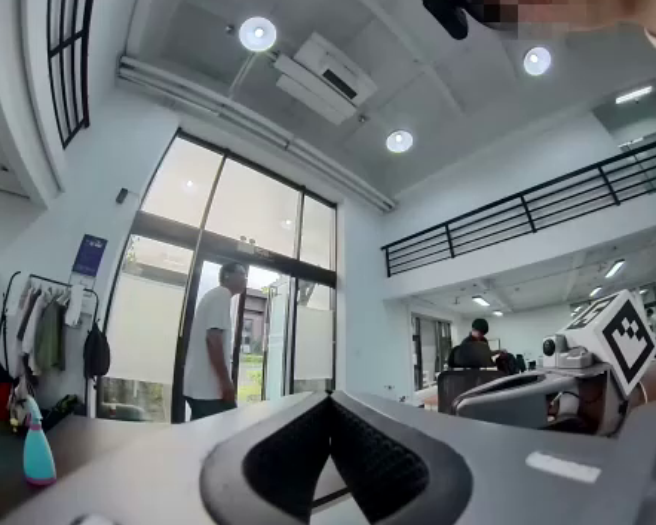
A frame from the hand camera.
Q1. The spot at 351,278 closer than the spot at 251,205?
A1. No

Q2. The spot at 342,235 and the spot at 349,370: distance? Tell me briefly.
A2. They're about 2.61 m apart.

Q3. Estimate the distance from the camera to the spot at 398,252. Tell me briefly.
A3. I'd say 4.89 m.

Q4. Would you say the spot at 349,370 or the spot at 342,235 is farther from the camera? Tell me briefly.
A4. The farther one is the spot at 342,235.

